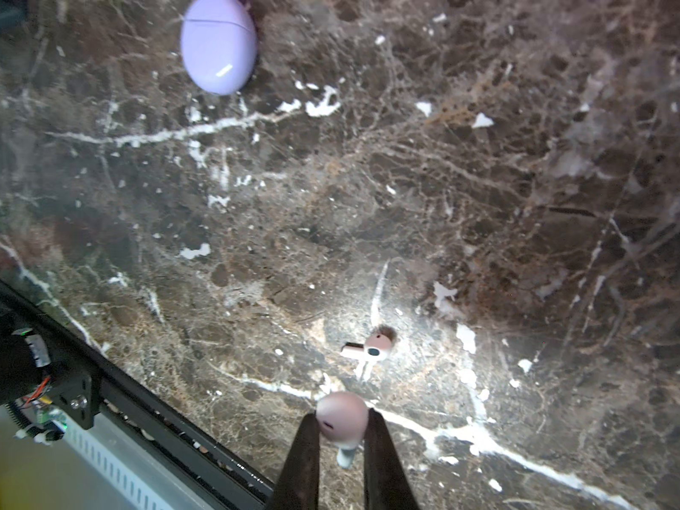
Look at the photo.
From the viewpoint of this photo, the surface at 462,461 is 15.7cm away.
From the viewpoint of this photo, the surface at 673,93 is 11.2cm away.
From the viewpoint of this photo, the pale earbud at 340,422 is 8.3cm away.
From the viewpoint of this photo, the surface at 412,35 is 14.4cm away.
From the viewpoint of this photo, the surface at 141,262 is 24.2cm away.
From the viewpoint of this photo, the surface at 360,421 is 8.3cm away.
